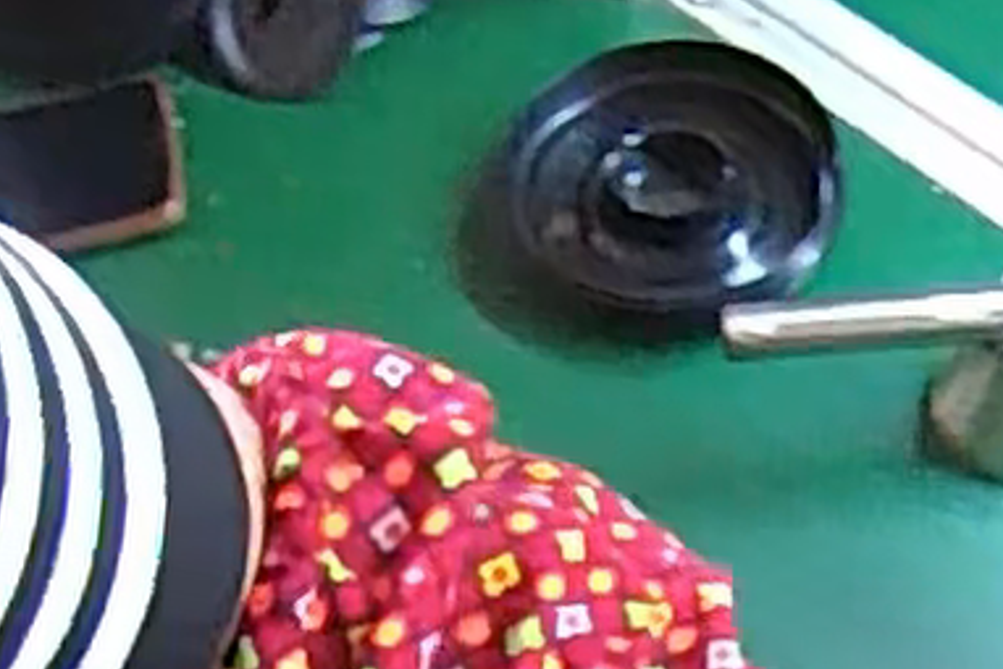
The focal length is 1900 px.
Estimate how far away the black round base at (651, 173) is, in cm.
68.4
